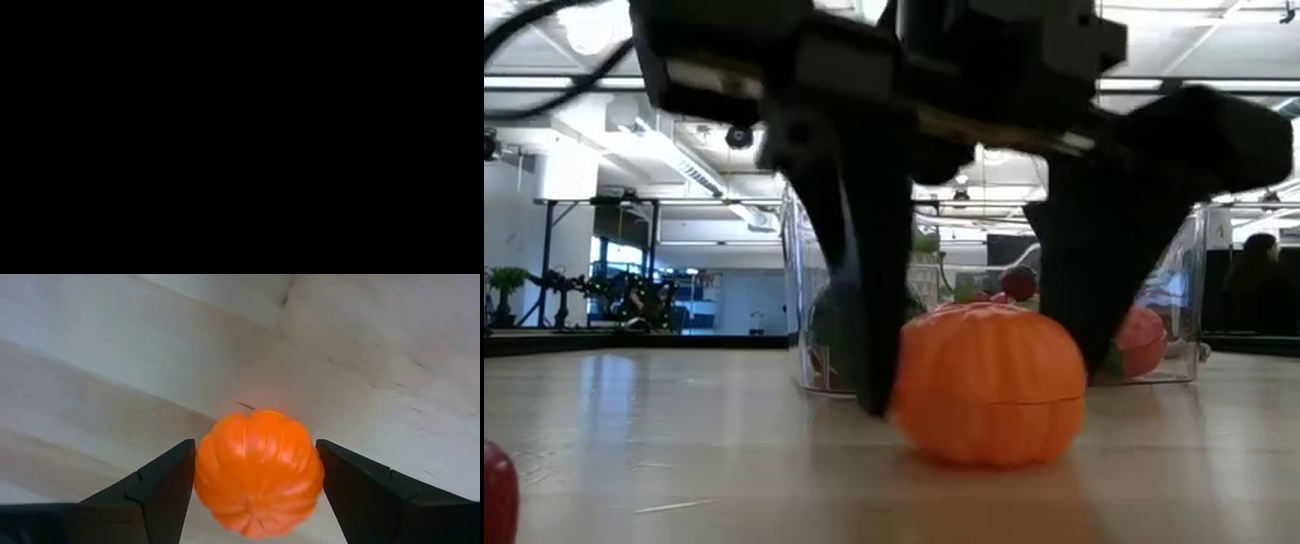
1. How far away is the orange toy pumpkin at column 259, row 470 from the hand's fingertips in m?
about 0.022 m
